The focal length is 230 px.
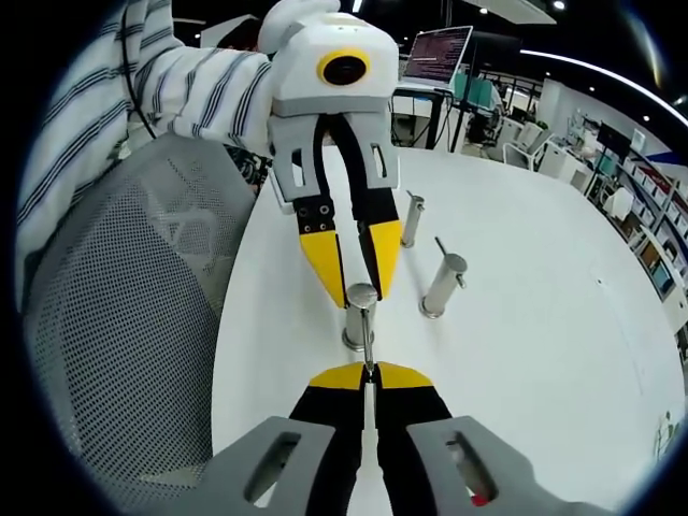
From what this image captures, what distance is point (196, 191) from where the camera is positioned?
212mm

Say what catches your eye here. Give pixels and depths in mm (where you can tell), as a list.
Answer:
- grey mesh chair (141, 323)
- held pin (359, 316): 136 mm
- cotter pin (368, 345)

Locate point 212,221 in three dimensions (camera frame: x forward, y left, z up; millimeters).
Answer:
(236, 180, 51)

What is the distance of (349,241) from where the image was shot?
263 millimetres

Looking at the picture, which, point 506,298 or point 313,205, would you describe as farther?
point 506,298

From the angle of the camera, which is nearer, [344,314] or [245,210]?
[344,314]

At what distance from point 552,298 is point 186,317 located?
0.421 meters

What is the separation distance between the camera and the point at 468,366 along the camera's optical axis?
0.165 metres

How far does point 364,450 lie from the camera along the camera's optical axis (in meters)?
0.118

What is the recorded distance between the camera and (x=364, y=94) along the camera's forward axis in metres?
0.108

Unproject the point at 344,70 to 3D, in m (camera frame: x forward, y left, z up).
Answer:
(0.086, 0.007, 0.099)

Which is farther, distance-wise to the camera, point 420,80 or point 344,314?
point 420,80

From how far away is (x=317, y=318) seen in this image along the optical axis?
0.192 meters

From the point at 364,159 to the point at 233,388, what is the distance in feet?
0.636

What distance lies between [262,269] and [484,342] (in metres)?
0.234

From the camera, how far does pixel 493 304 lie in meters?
0.210

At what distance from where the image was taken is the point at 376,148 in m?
0.141

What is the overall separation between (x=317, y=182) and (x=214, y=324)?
0.614 feet
